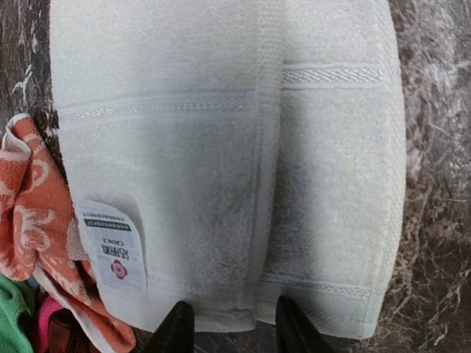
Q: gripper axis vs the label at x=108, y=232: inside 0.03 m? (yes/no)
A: No
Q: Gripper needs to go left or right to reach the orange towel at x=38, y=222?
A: Left
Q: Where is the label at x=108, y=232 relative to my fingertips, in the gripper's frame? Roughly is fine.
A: Left by 5 cm, up by 3 cm, forward by 2 cm
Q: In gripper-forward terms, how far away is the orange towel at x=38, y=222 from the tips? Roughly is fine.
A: ~4 cm
